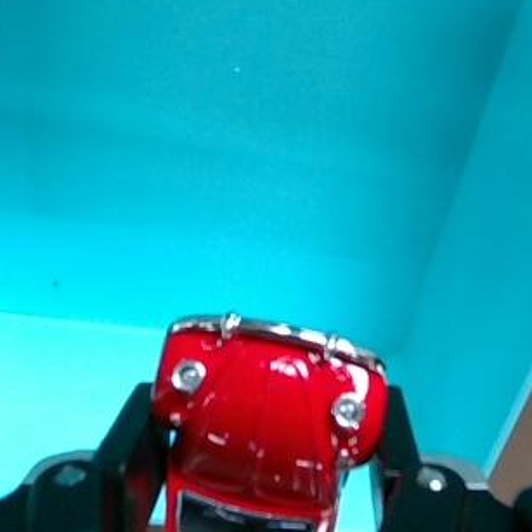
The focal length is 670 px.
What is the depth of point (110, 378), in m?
0.315
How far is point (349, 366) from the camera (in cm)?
12.7
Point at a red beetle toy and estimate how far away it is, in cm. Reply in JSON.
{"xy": [274, 408], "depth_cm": 12.2}
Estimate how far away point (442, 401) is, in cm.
30.7
